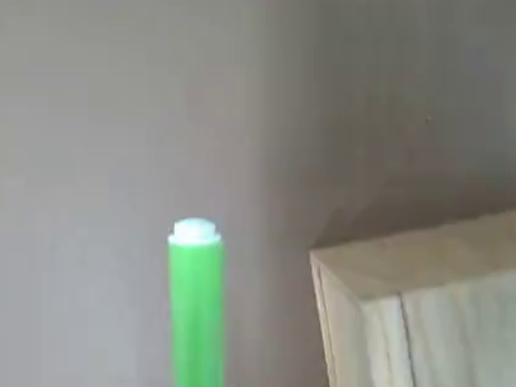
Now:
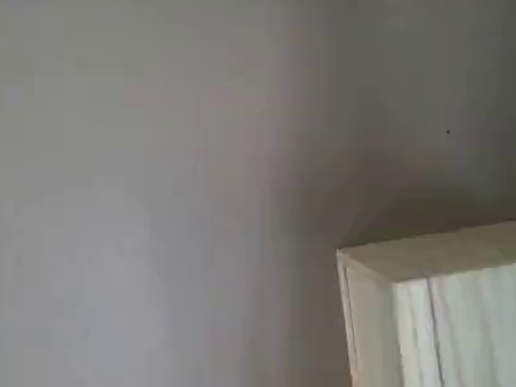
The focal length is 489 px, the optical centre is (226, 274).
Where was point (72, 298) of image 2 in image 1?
[30, 313]
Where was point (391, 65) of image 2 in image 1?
[361, 47]
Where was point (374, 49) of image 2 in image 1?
[342, 30]
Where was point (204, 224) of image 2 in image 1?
[165, 229]
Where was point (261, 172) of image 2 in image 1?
[224, 171]
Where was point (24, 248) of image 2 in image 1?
out of view
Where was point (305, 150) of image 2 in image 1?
[271, 144]
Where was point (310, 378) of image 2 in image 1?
[287, 386]
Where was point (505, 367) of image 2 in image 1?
[485, 386]
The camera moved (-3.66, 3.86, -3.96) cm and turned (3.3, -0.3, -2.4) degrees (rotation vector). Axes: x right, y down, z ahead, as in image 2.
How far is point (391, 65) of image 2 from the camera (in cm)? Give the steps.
Match in image 1: (361, 47)
Lens distortion: small
Without the rotation = (361, 47) rotated by (-3.3, 0.3, 2.4) degrees = (369, 86)
Parallax in x = 369 - 391 = -22 px
Pixels from centre = 369 - 226 = 143 px
Depth = (focal length × move right - pixels from centre × move ahead) / parallax = (489 × (-3.66) - 143 × (-3.96)) / (-22) = (-1789.74 - (-566.28)) / (-22) = -1223.46 / (-22) = 55.6 cm
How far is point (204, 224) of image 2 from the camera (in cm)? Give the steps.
Match in image 1: (165, 229)
Lens distortion: small
Without the rotation = (165, 229) rotated by (-3.3, 0.3, 2.4) degrees = (169, 255)
Parallax in x = 169 - 204 = -35 px
Pixels from centre = 169 - 226 = -57 px
Depth = (focal length × move right - pixels from centre × move ahead) / parallax = (489 × (-3.66) - (-57) × (-3.96)) / (-35) = (-1789.74 - 225.72) / (-35) = -2015.46 / (-35) = 57.6 cm
